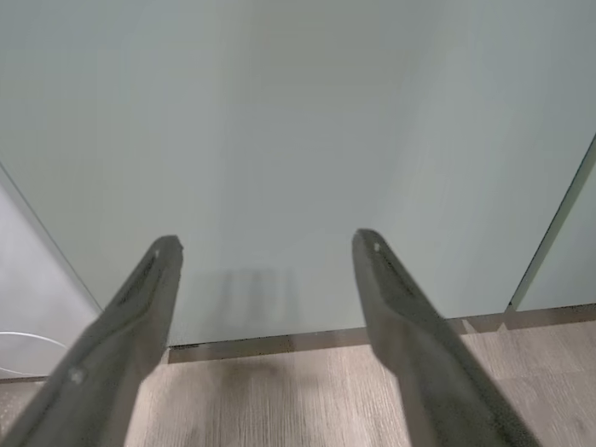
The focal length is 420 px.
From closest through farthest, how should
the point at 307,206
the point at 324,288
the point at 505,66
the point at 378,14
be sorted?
the point at 378,14 < the point at 505,66 < the point at 307,206 < the point at 324,288

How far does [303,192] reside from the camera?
0.307m

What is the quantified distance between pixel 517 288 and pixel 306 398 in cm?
26.8

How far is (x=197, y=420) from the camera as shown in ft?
1.589

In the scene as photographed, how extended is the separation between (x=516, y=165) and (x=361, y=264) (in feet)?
0.901

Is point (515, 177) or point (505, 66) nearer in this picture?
point (505, 66)

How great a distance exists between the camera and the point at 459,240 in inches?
14.99

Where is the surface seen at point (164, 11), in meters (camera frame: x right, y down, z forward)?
(-0.068, -0.108, 0.197)

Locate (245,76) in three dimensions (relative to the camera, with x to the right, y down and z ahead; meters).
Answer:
(-0.031, -0.085, 0.231)

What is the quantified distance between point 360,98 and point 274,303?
23.2 cm

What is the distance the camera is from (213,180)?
28.6cm

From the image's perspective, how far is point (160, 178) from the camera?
0.910 feet

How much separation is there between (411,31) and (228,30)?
102mm

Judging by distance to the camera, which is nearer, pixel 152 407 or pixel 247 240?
pixel 247 240

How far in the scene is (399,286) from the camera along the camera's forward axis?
0.279ft

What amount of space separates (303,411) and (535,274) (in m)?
0.294

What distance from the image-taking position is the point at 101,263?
33.5 cm

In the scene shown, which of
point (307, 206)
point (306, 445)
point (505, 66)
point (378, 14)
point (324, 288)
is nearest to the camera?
point (378, 14)

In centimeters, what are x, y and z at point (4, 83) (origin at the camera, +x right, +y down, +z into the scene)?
(-16.5, -7.8, 21.1)

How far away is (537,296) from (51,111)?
50.2 centimetres

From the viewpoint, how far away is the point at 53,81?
0.215 m

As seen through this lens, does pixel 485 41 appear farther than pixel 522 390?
No

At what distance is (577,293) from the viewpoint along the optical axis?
1.584ft
